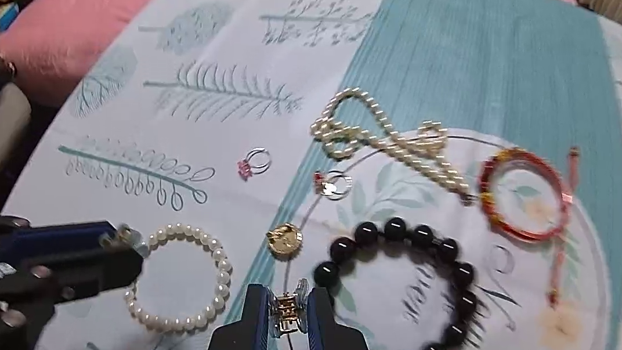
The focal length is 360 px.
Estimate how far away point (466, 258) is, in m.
0.179
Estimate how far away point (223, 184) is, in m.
0.235
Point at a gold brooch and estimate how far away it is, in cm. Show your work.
Pixel: (284, 239)
Opposite edges: (270, 249), (301, 231)
Size in the image = √((301 − 270)² + (249 − 231)²) = 36 px
Physical size ≈ 2.1 cm
Depth = focal length × physical size / size in the image = 360 × 2.1 / 36 = 21.0 cm
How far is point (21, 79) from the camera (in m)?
0.829
